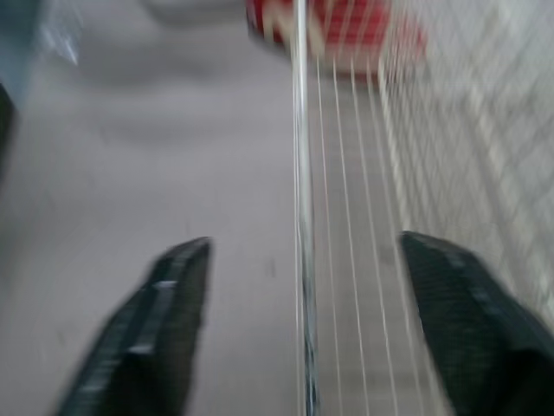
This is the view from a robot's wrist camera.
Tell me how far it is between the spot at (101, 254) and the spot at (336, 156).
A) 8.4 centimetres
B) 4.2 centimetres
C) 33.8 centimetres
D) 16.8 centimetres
D
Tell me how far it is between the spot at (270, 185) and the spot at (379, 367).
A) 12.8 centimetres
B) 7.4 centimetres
A
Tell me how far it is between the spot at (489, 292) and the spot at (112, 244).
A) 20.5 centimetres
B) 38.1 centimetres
A
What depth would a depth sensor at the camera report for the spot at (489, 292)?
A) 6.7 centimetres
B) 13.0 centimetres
A
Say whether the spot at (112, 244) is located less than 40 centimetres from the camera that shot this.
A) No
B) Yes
B
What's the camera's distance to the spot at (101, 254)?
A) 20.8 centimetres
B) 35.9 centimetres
A
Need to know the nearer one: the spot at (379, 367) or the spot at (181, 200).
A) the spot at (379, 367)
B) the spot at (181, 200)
A
